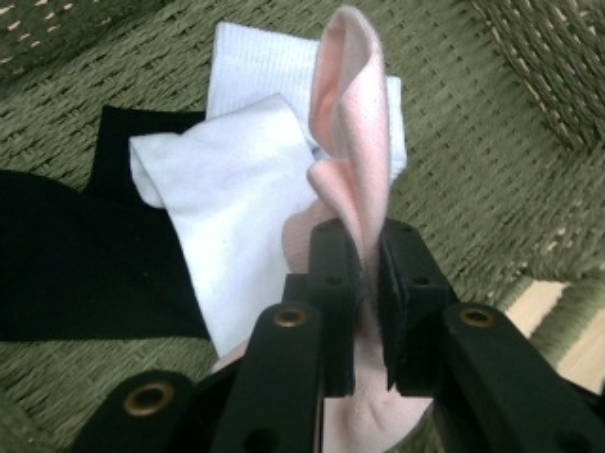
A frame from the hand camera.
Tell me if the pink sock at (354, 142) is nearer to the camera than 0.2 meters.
Yes
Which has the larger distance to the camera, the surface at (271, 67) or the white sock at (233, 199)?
The surface at (271, 67)
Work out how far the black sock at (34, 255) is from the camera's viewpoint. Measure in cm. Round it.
20 centimeters
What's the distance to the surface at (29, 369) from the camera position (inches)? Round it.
8 inches
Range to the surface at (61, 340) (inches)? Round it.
8 inches
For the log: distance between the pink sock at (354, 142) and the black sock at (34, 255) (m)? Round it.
0.18 meters
